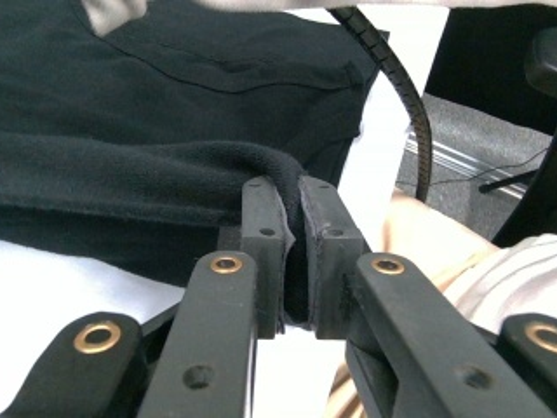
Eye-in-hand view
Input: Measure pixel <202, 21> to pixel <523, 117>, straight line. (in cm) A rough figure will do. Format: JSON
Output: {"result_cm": 124}
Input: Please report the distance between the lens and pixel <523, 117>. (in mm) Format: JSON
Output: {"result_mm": 1204}
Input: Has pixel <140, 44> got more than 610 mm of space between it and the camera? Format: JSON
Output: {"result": false}
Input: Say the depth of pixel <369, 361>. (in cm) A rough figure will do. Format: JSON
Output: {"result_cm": 8}
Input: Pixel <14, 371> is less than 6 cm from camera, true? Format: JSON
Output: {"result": false}
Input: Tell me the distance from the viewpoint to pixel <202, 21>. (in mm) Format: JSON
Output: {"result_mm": 286}
